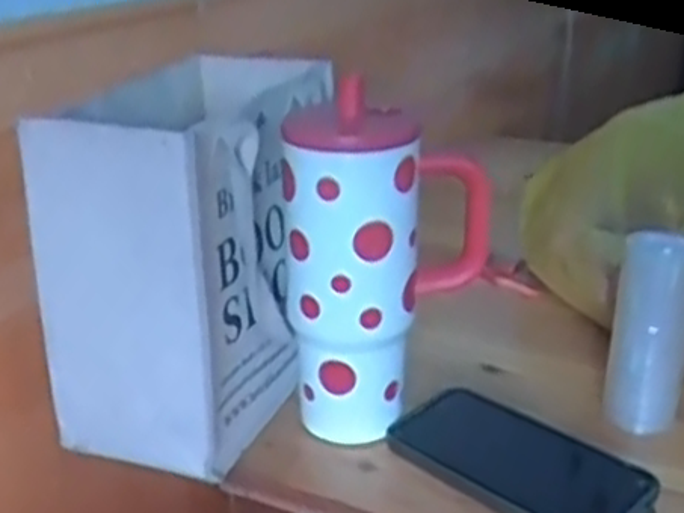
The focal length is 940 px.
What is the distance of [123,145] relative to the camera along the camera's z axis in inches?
20.50

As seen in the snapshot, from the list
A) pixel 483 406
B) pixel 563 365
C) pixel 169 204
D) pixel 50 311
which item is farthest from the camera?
pixel 563 365

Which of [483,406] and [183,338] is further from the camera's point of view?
[483,406]

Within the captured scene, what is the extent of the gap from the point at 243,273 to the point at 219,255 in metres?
0.025

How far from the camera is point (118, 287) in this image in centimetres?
56.0

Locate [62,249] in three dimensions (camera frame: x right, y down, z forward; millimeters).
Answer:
(-168, -4, 563)

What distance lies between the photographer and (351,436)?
0.632 meters

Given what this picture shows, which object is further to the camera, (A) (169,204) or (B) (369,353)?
(B) (369,353)

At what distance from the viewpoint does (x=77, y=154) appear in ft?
1.758

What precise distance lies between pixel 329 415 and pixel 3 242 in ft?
0.795

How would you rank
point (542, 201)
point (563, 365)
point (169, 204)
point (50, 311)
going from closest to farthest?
point (169, 204)
point (50, 311)
point (563, 365)
point (542, 201)

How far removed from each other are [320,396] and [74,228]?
0.194 meters

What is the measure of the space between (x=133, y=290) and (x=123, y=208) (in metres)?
0.052

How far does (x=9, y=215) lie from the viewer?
597 mm

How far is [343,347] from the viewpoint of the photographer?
0.596 m

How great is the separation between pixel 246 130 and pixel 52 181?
118mm

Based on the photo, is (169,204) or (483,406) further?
(483,406)

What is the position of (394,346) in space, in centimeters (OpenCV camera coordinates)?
(3.4, 5.8, 61.0)

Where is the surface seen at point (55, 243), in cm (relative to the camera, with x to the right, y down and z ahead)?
(-17.3, -0.8, 56.4)

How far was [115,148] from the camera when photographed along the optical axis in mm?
523

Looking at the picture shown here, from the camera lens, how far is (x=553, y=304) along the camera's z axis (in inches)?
32.25

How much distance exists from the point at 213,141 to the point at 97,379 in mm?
173

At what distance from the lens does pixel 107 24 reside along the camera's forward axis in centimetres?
72.0
